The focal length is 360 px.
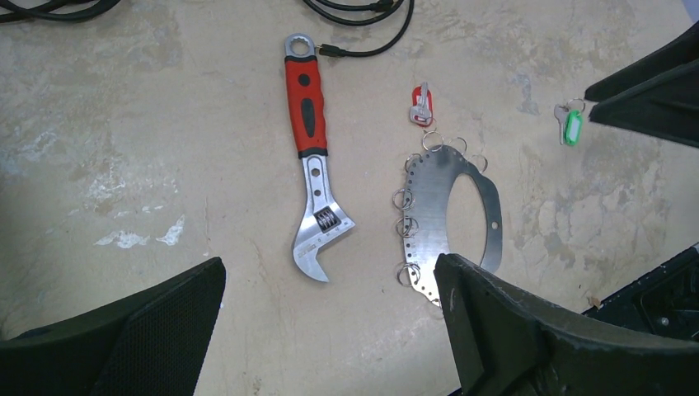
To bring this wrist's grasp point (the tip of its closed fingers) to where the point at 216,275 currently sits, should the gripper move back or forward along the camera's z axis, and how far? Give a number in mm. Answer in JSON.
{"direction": "back", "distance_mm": 20}

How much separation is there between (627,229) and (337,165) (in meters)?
0.376

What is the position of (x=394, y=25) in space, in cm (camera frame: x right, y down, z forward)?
(4.6, -20.5, 41.2)

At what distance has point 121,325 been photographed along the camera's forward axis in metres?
0.075

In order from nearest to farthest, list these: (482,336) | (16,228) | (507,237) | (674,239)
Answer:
(482,336), (16,228), (507,237), (674,239)

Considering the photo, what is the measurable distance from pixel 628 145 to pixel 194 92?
53.5cm

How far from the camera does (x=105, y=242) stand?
0.306 metres

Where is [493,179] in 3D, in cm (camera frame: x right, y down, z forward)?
(15.9, -2.5, 40.8)

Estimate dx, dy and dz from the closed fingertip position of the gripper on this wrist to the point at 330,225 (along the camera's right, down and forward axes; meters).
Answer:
(-0.016, -0.001, 0.192)

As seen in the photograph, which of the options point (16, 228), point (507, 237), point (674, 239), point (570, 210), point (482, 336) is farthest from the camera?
point (674, 239)

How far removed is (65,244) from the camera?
299mm

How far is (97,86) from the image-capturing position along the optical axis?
0.326m

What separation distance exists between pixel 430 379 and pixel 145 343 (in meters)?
0.331

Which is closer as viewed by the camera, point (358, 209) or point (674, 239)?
point (358, 209)

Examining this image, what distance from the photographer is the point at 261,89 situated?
1.189ft

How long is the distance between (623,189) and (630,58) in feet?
0.641

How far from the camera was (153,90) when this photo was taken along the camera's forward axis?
0.338m

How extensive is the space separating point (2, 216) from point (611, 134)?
0.661m

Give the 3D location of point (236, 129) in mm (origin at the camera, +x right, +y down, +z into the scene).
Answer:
(-117, -71, 350)

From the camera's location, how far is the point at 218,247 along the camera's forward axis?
1.072ft

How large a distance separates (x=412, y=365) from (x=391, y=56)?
13.11 inches

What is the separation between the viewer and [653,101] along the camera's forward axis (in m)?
0.248

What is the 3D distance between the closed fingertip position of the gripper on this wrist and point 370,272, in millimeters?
215

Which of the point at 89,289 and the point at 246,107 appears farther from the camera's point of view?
the point at 246,107

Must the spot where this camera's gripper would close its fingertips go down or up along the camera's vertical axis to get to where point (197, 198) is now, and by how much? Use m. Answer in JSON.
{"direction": "up", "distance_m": 0.027}

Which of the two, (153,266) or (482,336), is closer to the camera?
(482,336)

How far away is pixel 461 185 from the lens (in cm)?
39.7
